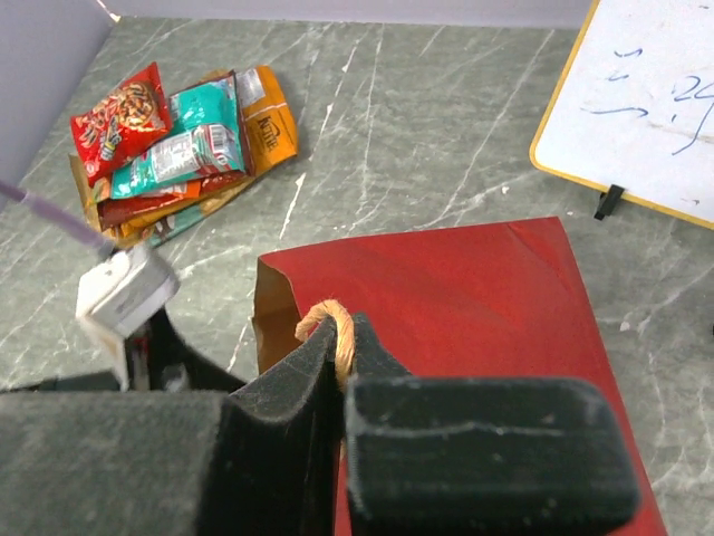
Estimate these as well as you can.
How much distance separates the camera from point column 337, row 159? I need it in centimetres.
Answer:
58.7
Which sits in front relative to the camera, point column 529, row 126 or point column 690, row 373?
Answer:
point column 690, row 373
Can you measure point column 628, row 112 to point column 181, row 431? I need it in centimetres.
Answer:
52.0
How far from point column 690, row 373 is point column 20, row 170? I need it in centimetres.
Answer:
99.9
